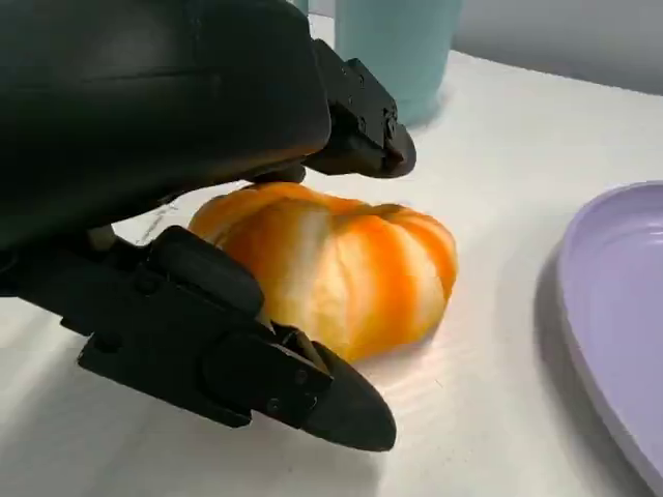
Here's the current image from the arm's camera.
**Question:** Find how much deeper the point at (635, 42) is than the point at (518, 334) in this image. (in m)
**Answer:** The point at (635, 42) sits 0.181m further back.

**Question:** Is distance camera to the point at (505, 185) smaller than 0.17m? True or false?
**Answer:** false

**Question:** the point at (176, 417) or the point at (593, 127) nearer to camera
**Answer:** The point at (176, 417) is closer to the camera.

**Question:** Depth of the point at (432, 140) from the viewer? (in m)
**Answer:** Close to 0.268m.

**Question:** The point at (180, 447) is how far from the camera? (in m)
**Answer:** About 0.138m from the camera.

